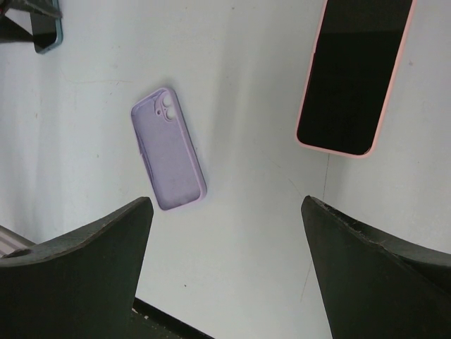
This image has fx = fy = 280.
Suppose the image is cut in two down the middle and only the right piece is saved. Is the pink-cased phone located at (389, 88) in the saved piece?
yes

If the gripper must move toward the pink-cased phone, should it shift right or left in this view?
right

